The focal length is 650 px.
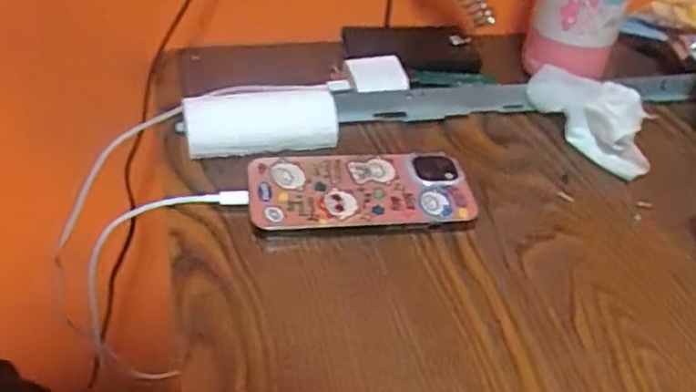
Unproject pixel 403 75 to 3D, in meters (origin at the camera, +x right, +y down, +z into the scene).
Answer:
(0.041, -0.090, 0.482)

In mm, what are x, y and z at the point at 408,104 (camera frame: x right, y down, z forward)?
(44, -67, 471)

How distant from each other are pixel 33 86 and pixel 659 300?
45.2 cm

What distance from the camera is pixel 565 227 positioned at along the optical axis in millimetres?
408

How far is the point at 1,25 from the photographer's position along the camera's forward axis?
1.449 feet

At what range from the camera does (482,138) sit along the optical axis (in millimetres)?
483

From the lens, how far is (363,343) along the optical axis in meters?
0.333

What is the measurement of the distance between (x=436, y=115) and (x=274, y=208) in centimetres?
16.0

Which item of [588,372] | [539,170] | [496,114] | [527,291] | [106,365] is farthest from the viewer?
[106,365]

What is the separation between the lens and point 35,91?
19.31 inches

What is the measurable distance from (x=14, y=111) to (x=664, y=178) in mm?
503

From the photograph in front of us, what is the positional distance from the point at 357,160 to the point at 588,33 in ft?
0.678

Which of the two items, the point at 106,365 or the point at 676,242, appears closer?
the point at 676,242

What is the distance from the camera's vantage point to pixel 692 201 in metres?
0.429

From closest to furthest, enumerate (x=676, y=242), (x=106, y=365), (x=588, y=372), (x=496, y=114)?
(x=588, y=372) < (x=676, y=242) < (x=496, y=114) < (x=106, y=365)

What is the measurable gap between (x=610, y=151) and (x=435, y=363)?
0.757 feet

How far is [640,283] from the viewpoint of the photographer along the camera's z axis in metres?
0.377

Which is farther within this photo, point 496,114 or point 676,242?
point 496,114

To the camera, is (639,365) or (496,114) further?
(496,114)

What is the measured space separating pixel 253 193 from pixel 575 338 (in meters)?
0.203

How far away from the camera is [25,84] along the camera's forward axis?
0.489 metres

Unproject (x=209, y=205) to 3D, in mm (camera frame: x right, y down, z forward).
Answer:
(-86, 6, 404)

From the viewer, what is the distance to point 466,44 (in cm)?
53.6
